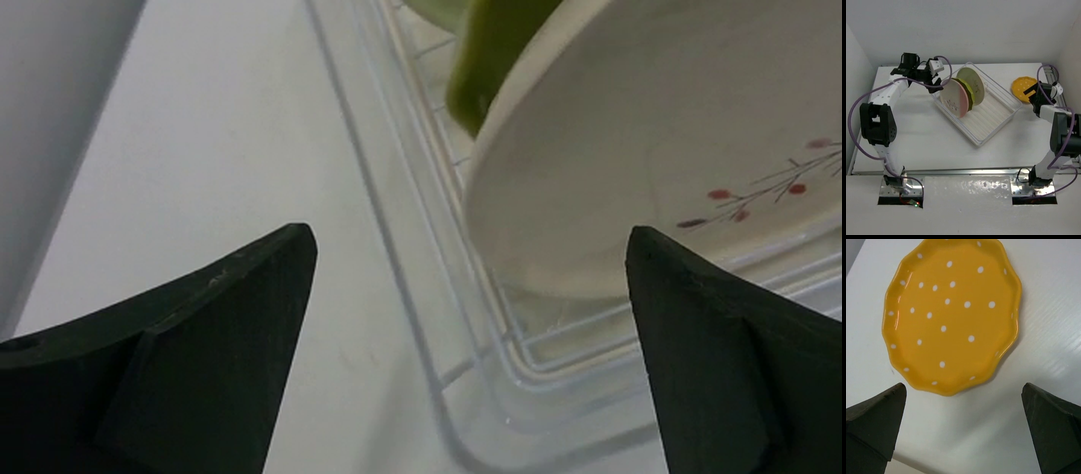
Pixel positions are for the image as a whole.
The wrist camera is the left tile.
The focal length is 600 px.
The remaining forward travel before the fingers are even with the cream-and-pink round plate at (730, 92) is 3.4 cm.
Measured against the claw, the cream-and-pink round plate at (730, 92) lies right.
